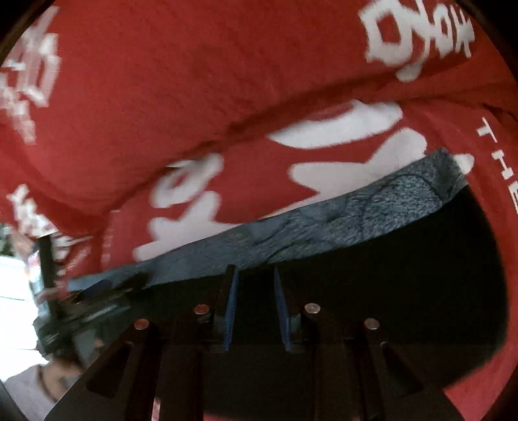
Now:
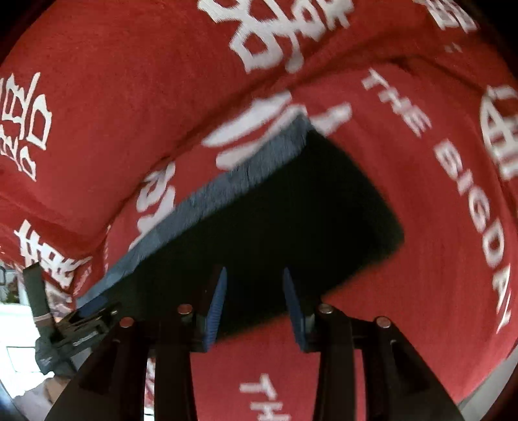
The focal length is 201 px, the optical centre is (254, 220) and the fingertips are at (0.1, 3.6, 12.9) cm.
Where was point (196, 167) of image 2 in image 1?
[257, 172]
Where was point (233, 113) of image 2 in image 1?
[323, 109]
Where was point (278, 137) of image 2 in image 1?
[413, 177]
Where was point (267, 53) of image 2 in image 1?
[397, 48]
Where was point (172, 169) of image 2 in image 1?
[217, 164]
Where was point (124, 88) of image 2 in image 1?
[183, 32]
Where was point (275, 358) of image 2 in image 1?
out of view
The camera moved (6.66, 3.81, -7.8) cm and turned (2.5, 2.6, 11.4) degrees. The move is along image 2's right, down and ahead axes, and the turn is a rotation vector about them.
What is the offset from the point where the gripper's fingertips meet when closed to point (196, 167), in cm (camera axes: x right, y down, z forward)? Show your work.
Same point in image 1: (257, 172)
Lens distortion: too large to triangulate
Depth by eye ≈ 26.2 cm
Right of the camera ≈ -8.0 cm
Down from the camera ≈ -7.4 cm
From the fingertips = (right, down, depth) − fingertips = (-8.0, -7.4, 26.2) − (0.1, 3.6, 12.9) = (-8.1, -11.0, 13.3) cm
Is that point where the fingertips would close? no
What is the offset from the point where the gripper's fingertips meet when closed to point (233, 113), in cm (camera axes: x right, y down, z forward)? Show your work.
Same point in image 1: (323, 109)
Lens distortion: too large to triangulate
Depth by eye ≈ 24.7 cm
Right of the camera ≈ -2.8 cm
Down from the camera ≈ -14.8 cm
From the fingertips = (right, down, depth) − fingertips = (-2.8, -14.8, 24.7) − (0.1, 3.6, 12.9) = (-2.9, -18.4, 11.8) cm
Is that point where the fingertips would close? no
